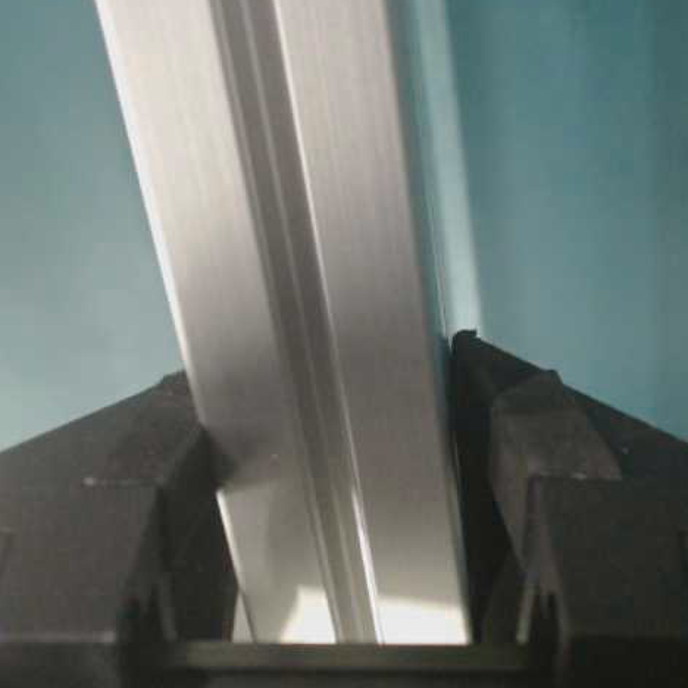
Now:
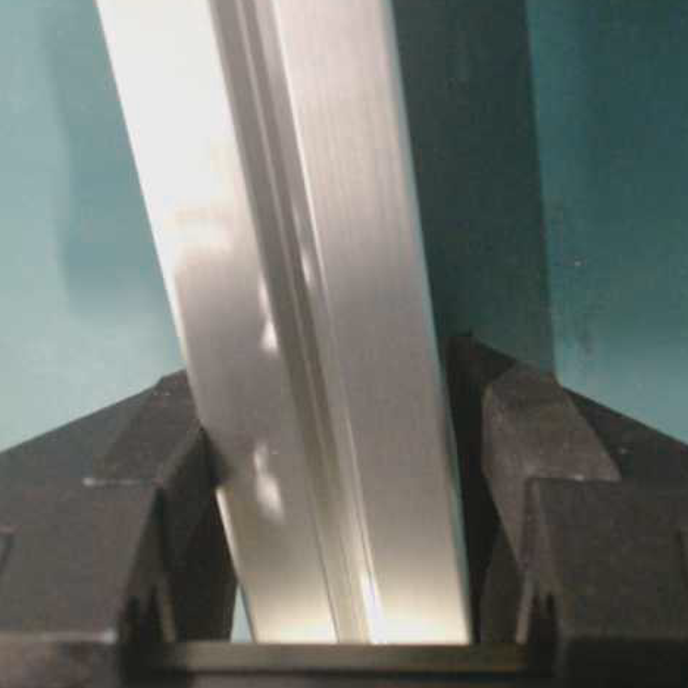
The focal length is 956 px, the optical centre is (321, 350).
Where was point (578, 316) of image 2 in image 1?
[590, 12]
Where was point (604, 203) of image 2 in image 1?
out of view
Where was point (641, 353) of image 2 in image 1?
[617, 29]
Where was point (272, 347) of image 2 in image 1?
moved
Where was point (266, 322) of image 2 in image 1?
moved
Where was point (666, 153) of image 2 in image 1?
out of view
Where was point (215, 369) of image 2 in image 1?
moved
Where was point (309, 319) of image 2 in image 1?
moved
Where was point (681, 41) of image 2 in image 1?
out of view
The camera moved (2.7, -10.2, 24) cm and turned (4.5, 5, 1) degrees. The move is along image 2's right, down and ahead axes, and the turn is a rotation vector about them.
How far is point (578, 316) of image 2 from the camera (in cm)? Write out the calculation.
In image 1: (590, 12)
Lens distortion: small
Without the rotation = (590, 12) rotated by (-4.5, -5, -1) degrees = (492, 96)
Disparity in y = 96 - 316 = -220 px
Pixels from centre = 96 - 350 = -254 px
Depth = (focal length * move down - pixels from centre * move ahead) / disparity = (956 * (-10.2) - (-254) * 24) / (-220) = (-9751.2 - (-6096)) / (-220) = -3655.2 / (-220) = 16.6 cm
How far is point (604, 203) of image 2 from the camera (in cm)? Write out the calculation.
In image 1: out of view, so can't triangulate
Depth ~ 16.0 cm
